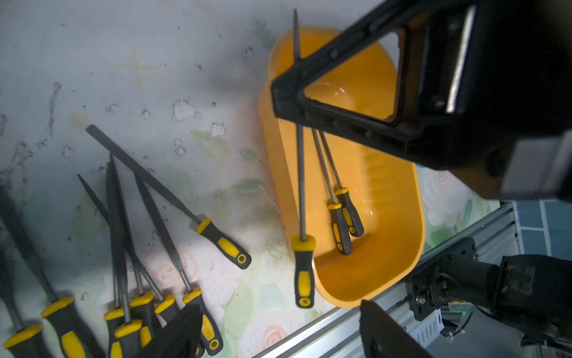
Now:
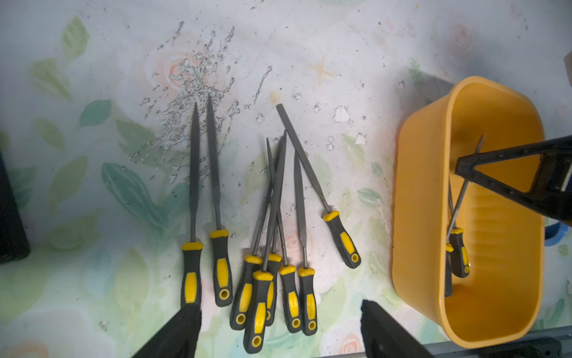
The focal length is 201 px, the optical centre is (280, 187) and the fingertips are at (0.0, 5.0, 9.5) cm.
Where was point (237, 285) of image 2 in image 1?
[108, 348]
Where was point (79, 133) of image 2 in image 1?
out of view
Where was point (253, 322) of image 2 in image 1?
out of view
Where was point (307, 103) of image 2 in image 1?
[131, 112]
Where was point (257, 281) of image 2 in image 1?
[119, 338]
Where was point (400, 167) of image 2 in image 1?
[267, 144]
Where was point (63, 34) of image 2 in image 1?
out of view
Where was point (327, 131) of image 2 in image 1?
[171, 135]
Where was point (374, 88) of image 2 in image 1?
[216, 66]
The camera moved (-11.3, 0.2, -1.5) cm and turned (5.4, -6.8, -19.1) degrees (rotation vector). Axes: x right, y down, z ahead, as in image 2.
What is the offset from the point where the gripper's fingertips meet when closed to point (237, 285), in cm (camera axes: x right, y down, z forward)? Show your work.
Match in image 1: (108, 348)
Lens distortion: small
Corrected for the turn = (108, 348) rotated by (-5.4, 6.8, 19.1) degrees = (94, 301)
Parallax in x = 94 - 237 = -143 px
Pixels from centre = 94 - 280 = -186 px
Depth = (focal length * move right - pixels from centre * move ahead) / parallax = (201 * (-11.3) - (-186) * (-1.5)) / (-143) = (-2271.3 - 279) / (-143) = -2550.3 / (-143) = 17.8 cm
Right of the camera ~ -3.9 cm
Down from the camera ~ 8.1 cm
From the fingertips = (right, down, depth) - fingertips = (-3.9, 8.1, 17.8) - (0.0, 5.0, 9.5) = (-3.9, 3.1, 8.3) cm
If I closed now, would that point be between the fingertips? no
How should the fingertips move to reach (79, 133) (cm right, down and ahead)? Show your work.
Match in image 1: out of view, so can't triangulate
Depth by eye ~ 15.1 cm
Right of the camera ~ -15.2 cm
Down from the camera ~ -3.9 cm
From the fingertips = (right, down, depth) - fingertips = (-15.2, -3.9, 15.1) - (0.0, 5.0, 9.5) = (-15.2, -8.9, 5.6) cm
If I closed now, would that point be between the fingertips? no
